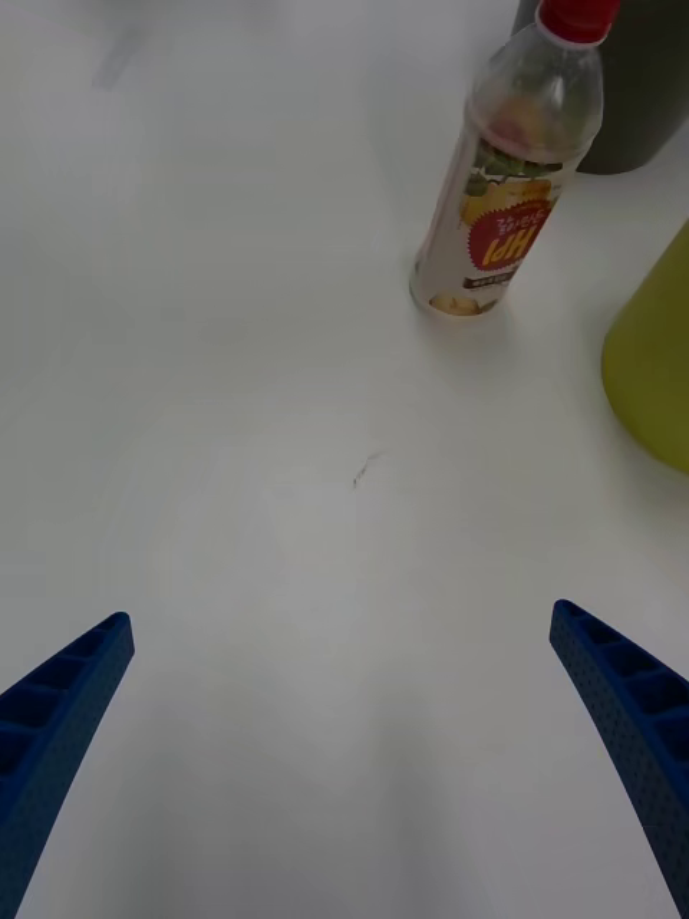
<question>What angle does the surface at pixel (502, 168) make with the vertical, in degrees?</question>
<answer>5</answer>
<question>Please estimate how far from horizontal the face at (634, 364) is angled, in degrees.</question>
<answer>86</answer>
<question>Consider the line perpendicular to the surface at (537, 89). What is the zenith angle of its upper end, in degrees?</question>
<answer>57</answer>
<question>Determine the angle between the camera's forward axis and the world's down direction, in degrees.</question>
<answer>23</answer>
